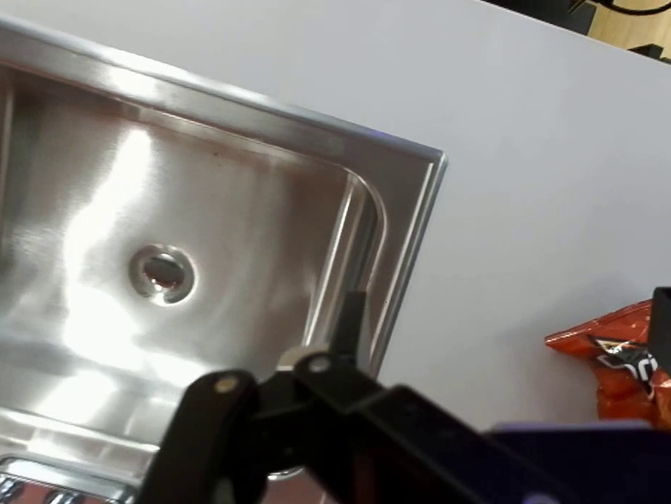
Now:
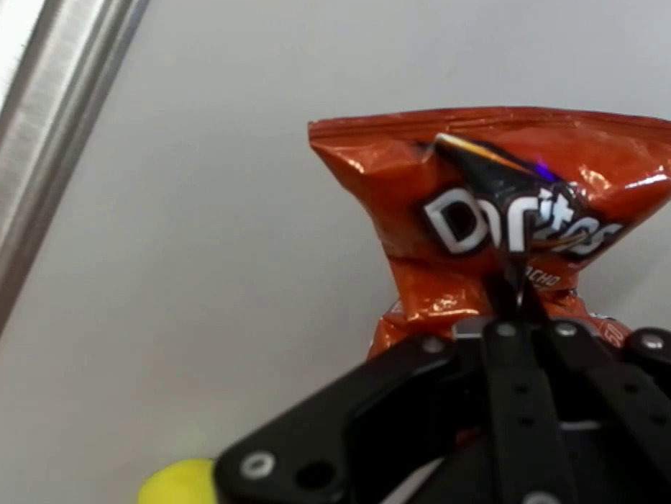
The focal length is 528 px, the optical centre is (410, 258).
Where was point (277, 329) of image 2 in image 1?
hidden
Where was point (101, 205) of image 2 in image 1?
hidden
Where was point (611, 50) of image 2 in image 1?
[628, 288]
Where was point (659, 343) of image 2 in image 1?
on the gripper
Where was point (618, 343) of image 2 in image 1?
on the gripper
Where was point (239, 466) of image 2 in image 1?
on the gripper
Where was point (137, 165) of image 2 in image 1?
hidden
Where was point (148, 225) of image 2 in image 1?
hidden
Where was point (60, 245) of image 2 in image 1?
hidden
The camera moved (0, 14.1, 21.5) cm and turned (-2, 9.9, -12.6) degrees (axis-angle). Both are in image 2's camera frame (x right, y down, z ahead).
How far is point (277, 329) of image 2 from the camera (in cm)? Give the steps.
Match in image 1: hidden, so can't triangulate
Depth ≈ 28.5 cm
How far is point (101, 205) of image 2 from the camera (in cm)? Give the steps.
Match in image 1: hidden, so can't triangulate
Depth ≈ 25.6 cm
